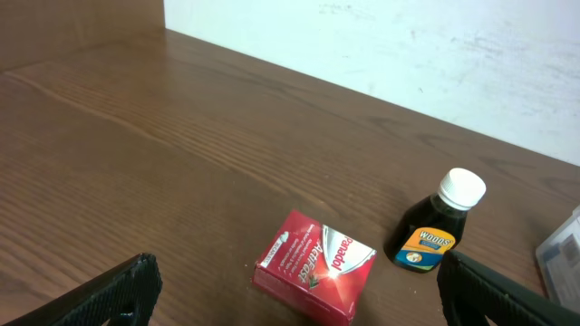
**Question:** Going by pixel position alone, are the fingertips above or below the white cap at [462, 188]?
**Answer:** Below

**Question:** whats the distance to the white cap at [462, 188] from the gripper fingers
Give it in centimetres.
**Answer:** 19.2 centimetres

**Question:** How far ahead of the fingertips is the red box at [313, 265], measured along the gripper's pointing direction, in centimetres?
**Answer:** 10.9 centimetres

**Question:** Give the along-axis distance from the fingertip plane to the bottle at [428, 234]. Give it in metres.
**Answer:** 0.135 metres

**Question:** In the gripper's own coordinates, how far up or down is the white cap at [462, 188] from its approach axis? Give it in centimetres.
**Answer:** Down by 4.7 centimetres

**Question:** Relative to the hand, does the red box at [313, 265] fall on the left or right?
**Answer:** Right

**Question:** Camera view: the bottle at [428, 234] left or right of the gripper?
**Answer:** Right

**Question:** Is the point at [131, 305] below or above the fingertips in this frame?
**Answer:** Below

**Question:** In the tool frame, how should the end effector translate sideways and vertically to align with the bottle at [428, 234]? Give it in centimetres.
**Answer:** Right by 12.1 centimetres, then down by 9.8 centimetres

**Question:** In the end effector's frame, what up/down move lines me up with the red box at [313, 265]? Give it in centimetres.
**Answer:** Down by 10.9 centimetres

